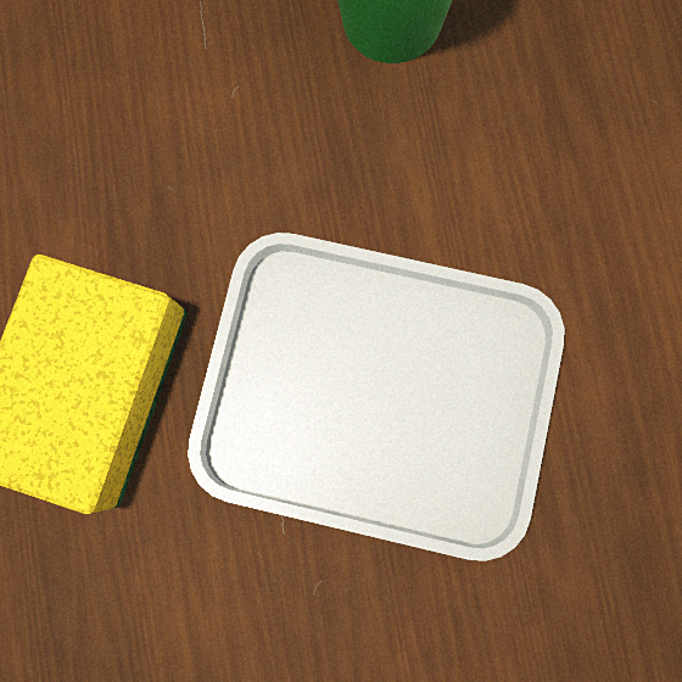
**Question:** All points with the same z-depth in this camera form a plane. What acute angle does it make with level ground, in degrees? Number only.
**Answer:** 9

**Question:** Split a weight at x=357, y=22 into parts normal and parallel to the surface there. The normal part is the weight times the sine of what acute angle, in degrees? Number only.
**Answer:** 6

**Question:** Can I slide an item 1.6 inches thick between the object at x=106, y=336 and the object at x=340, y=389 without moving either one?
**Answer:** no

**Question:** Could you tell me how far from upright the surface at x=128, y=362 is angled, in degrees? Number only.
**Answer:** 90

